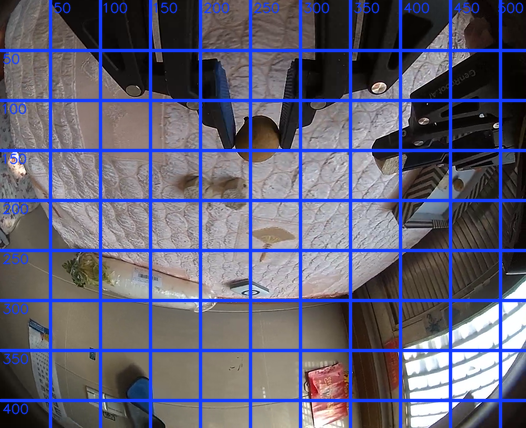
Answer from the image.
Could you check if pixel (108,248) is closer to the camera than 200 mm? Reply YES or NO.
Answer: NO
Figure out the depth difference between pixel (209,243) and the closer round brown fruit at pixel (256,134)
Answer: Just about 187 mm.
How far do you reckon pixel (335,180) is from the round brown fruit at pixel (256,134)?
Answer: About 152 mm, straight-line.
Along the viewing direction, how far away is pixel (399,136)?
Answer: Looks like 117 mm.
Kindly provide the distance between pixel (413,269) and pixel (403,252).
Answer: Somewhere around 172 mm.
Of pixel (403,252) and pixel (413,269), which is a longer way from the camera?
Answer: Farther: pixel (413,269)
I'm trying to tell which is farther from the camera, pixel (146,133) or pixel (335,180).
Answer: Pixel (335,180) is more distant.
